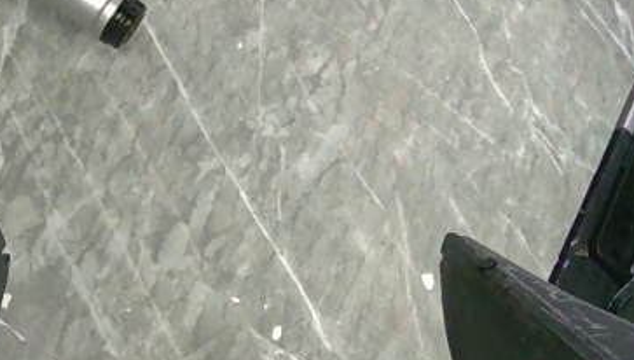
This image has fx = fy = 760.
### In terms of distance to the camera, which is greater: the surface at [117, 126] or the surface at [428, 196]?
The surface at [428, 196]

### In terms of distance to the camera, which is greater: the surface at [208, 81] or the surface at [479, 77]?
The surface at [479, 77]

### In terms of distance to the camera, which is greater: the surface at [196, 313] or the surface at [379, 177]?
The surface at [379, 177]

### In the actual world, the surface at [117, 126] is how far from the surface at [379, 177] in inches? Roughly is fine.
6 inches

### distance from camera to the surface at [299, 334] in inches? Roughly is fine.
16 inches

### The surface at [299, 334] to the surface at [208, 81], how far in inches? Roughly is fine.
6 inches

